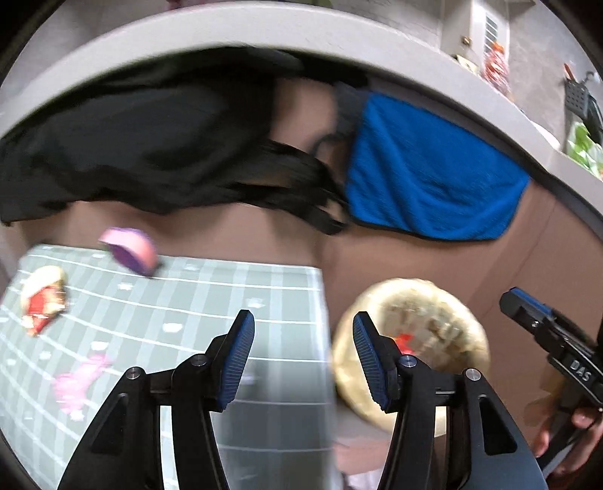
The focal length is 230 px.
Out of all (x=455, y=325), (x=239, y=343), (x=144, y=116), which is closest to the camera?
(x=239, y=343)

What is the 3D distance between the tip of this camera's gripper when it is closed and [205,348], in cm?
15.2

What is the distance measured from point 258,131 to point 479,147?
29.5 centimetres

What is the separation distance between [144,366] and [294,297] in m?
0.204

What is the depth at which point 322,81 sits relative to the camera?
192 millimetres

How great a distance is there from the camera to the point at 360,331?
0.100 m

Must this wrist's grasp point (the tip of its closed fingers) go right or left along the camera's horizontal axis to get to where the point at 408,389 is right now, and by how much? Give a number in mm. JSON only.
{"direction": "right", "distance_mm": 33}

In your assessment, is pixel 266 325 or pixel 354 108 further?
pixel 266 325

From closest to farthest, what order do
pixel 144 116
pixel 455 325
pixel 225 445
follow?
pixel 225 445, pixel 144 116, pixel 455 325

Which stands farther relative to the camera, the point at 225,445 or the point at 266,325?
the point at 266,325

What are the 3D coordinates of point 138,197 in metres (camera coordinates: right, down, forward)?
(-0.201, -0.070, 0.227)

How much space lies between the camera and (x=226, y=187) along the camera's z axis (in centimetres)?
25.6

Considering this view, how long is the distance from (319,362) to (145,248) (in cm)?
24.9

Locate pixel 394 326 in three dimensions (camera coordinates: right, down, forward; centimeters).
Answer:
(16.6, 12.9, 38.1)

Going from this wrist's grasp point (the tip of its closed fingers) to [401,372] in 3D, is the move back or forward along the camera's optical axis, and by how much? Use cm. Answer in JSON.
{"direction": "back", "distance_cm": 6.4}

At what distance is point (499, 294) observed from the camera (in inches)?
14.51

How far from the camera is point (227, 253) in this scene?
0.322 m

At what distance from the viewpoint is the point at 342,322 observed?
0.308m

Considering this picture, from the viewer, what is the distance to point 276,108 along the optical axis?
210 mm

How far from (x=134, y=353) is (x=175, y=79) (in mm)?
297

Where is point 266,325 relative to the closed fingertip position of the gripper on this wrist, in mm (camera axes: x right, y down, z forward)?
(-41, 47, 127)

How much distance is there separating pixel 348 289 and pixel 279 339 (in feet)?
0.574

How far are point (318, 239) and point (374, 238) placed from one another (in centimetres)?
8.2

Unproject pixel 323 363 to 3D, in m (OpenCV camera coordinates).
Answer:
(0.023, 0.119, 0.232)

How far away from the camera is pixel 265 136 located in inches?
8.83

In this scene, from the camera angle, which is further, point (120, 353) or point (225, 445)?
point (120, 353)

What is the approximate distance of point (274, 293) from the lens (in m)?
0.294
